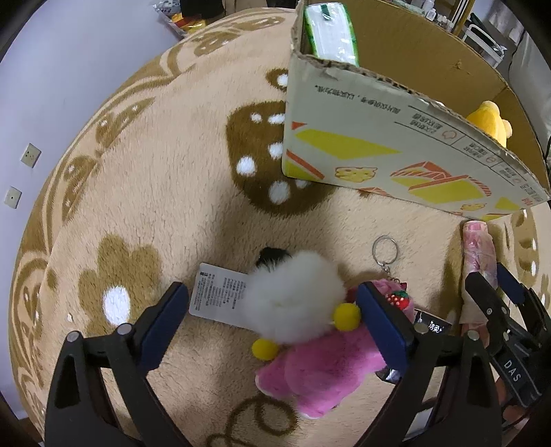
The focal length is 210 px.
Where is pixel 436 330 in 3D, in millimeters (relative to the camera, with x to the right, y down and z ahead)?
(132, 86, 117)

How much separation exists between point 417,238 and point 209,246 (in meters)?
0.173

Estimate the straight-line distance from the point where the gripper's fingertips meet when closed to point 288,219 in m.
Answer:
0.049

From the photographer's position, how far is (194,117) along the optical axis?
0.175 meters

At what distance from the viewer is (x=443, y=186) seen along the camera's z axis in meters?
0.115

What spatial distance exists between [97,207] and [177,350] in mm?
150

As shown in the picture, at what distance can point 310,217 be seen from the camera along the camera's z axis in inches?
6.27

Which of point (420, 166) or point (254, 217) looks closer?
point (420, 166)

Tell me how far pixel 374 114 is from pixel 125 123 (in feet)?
0.875

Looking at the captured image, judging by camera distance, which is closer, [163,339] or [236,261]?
[163,339]

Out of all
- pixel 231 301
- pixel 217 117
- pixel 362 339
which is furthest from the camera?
pixel 217 117

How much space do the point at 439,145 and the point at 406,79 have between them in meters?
0.157

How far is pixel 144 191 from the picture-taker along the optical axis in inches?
6.27

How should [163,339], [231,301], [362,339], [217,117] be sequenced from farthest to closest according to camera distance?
[217,117]
[231,301]
[362,339]
[163,339]

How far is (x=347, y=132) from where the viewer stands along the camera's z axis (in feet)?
0.300

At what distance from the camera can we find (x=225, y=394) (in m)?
0.123

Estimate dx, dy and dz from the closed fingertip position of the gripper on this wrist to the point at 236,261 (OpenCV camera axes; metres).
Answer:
(-0.025, -0.009, 0.020)

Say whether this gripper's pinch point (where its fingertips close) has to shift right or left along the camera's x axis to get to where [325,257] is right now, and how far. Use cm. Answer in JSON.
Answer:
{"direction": "right", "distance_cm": 3.9}

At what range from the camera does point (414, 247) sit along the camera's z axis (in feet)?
0.499

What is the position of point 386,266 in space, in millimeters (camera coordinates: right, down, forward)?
(90, 33, 149)

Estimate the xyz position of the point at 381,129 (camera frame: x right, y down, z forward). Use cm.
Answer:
(5.0, -4.4, 8.2)

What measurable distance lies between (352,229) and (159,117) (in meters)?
0.213

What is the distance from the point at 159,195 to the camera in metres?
0.159

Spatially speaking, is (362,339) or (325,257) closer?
(362,339)

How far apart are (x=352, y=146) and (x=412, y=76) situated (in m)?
0.168

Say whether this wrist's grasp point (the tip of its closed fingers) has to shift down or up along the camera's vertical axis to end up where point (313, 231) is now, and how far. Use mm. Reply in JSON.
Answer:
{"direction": "up", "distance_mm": 30}

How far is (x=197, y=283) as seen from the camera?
0.144m
